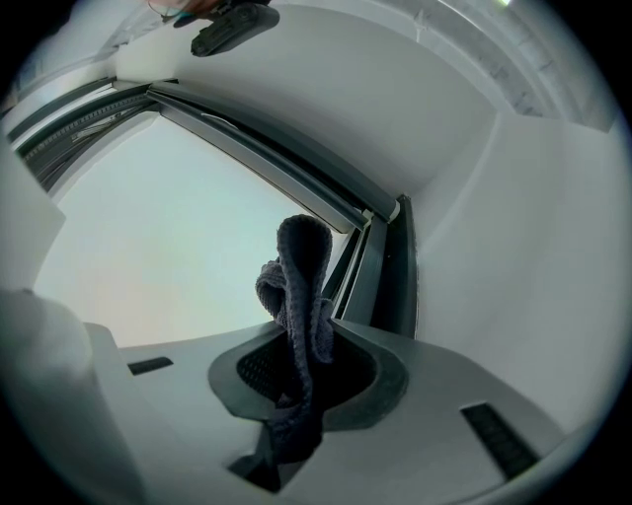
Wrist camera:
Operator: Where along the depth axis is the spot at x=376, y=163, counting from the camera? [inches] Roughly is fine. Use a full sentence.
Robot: The spot at x=376, y=163 appears at a camera distance of 11 in.
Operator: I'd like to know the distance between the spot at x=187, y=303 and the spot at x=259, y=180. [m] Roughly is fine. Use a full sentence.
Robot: Measured point to point, the spot at x=187, y=303 and the spot at x=259, y=180 are 0.27 m apart.
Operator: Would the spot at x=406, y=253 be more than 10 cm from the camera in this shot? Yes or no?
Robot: Yes.
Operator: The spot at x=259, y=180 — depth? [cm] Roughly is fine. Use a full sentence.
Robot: The estimated depth of the spot at x=259, y=180 from the camera is 30 cm.
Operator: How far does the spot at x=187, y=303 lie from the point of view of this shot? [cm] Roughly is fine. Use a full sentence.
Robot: Relative to the camera, the spot at x=187, y=303 sits at a depth of 17 cm.
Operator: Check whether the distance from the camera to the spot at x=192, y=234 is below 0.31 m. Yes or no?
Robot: Yes.
